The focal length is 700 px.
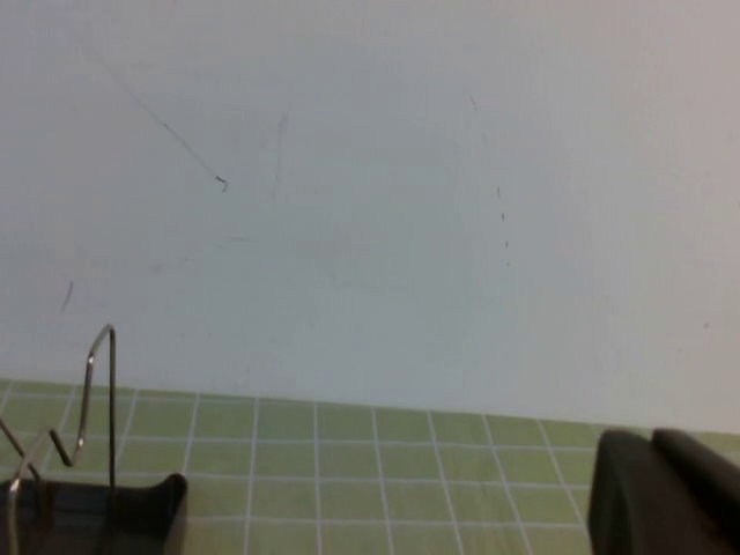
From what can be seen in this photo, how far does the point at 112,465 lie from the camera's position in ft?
1.64

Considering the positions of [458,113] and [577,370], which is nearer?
[458,113]

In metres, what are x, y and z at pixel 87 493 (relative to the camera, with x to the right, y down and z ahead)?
(-0.182, 0.130, 0.459)

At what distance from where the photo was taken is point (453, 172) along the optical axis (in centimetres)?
50.0

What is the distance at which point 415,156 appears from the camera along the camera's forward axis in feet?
1.61

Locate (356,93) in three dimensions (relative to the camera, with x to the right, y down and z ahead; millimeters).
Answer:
(-7, -132, 466)

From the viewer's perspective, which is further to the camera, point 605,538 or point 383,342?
point 383,342

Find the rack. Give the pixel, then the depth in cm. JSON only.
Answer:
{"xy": [105, 509], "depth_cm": 46.3}

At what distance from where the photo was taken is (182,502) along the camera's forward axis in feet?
1.50

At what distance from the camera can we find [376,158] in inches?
19.33

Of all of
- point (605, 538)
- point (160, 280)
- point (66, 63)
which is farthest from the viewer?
point (160, 280)

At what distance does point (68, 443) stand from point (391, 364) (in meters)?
0.25

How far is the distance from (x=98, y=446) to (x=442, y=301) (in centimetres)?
27.9

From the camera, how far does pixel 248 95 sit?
463 mm

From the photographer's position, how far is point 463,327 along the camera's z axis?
0.57m

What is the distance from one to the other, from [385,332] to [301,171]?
0.496 feet

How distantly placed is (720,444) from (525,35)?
1.346 ft

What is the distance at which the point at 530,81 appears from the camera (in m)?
0.47
